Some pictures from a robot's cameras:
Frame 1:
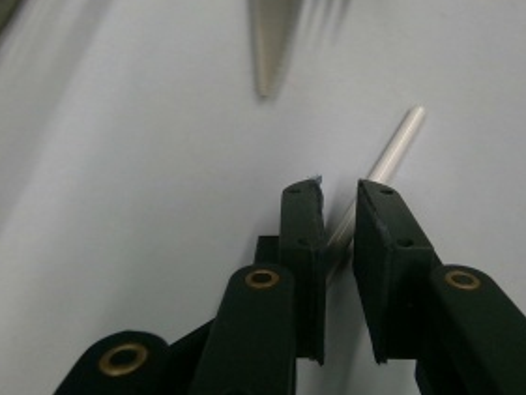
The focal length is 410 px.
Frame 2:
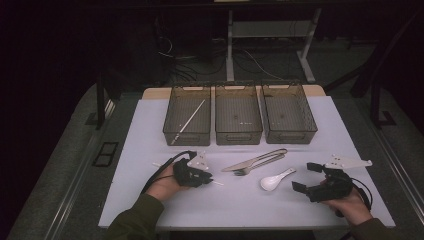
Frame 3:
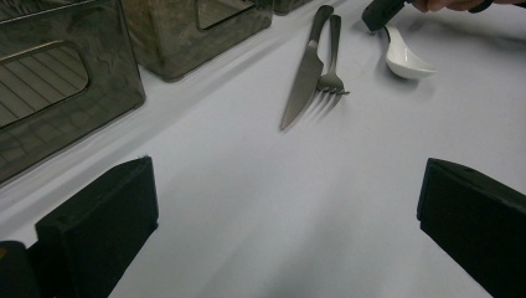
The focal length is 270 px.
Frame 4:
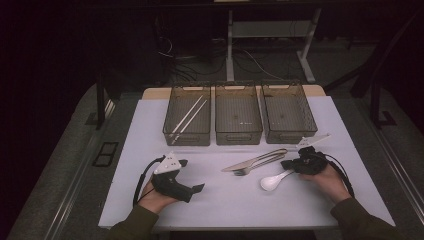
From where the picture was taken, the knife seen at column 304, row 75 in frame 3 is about 24.3 cm away.
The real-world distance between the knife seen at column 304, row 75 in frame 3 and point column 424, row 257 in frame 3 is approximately 16.7 cm.
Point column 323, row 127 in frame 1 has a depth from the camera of 12.6 cm.
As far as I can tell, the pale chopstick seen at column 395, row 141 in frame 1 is 12.1 cm from the camera.
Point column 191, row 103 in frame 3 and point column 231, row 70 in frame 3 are 5.6 cm apart.
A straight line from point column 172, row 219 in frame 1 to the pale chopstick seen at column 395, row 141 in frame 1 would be 7.1 cm long.
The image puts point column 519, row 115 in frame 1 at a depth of 11.9 cm.
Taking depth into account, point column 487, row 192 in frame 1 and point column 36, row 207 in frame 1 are 13.5 cm apart.
